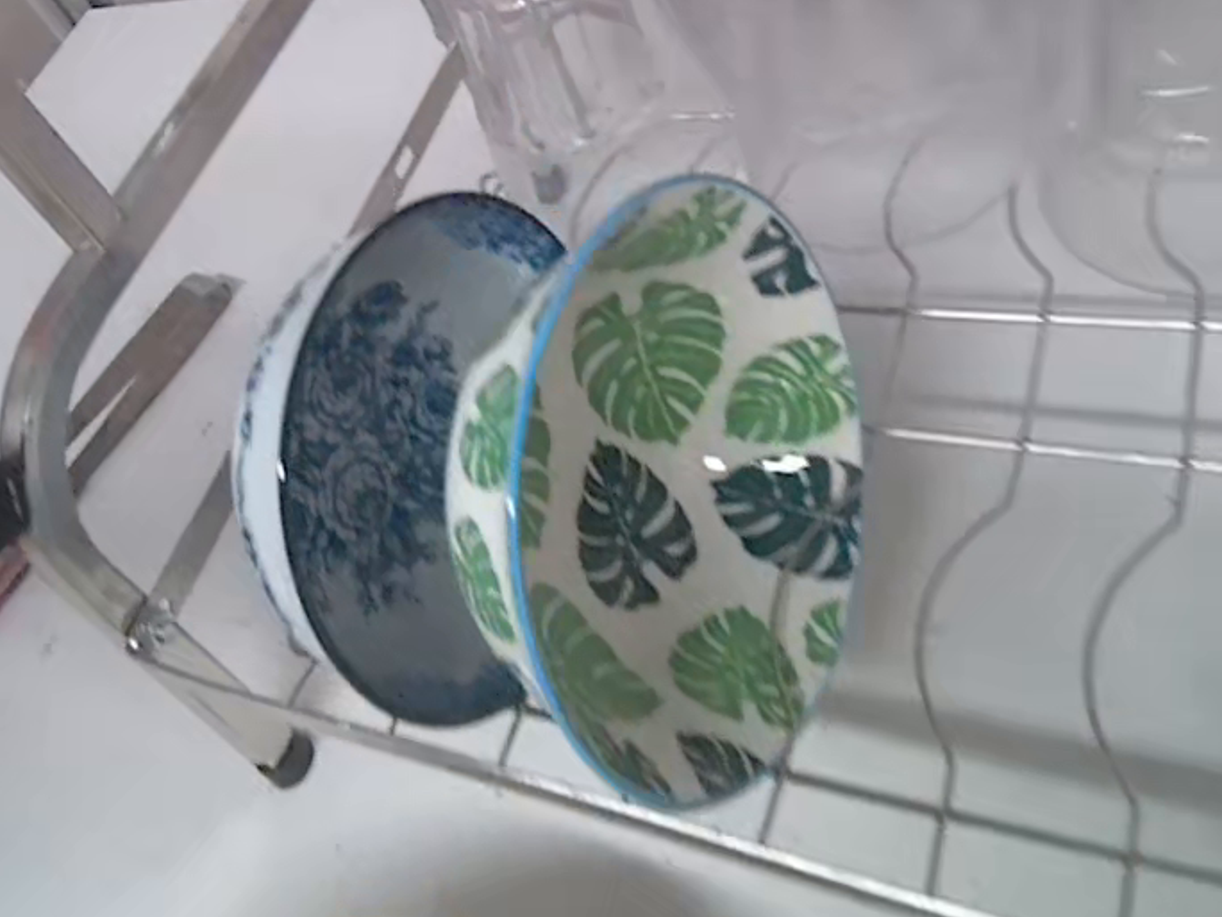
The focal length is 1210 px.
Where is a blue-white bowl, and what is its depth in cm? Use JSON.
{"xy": [406, 301], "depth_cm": 31.2}
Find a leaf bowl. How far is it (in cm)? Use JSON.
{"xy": [656, 451], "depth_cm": 30.7}
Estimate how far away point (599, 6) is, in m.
0.342
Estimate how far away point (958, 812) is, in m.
0.289
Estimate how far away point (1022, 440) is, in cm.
33.7
